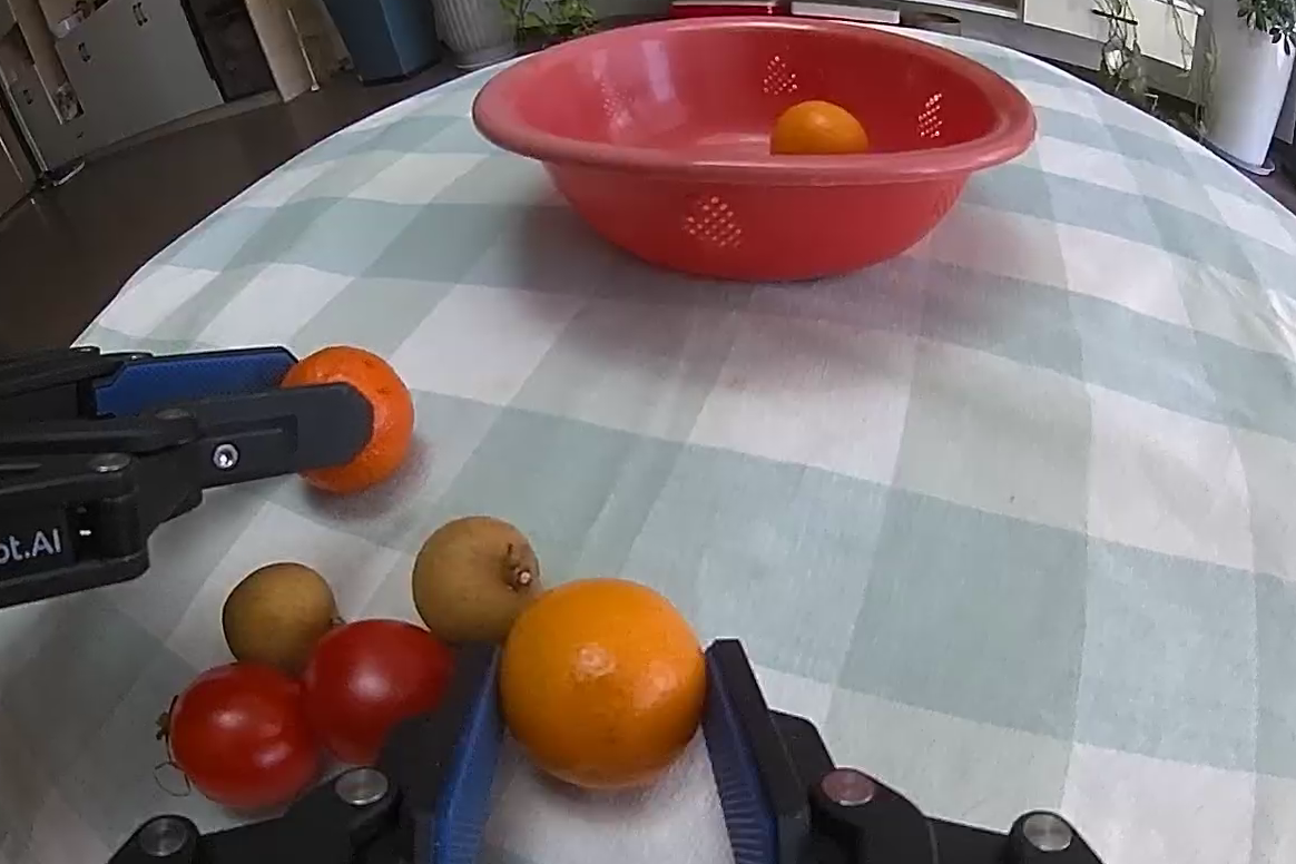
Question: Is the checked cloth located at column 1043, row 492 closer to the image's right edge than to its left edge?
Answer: yes

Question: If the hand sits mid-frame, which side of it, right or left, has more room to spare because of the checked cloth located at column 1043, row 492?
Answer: left

